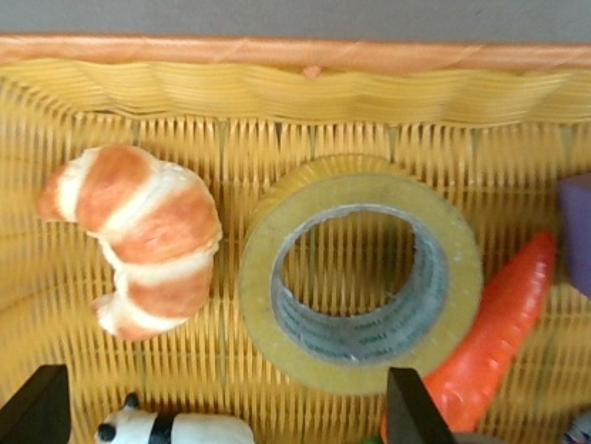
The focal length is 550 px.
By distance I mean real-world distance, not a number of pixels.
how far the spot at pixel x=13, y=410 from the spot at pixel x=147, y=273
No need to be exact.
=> 13 cm.
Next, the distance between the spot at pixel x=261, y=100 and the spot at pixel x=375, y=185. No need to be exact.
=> 7 cm.
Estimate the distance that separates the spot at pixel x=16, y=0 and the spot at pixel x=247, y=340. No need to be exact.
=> 22 cm.
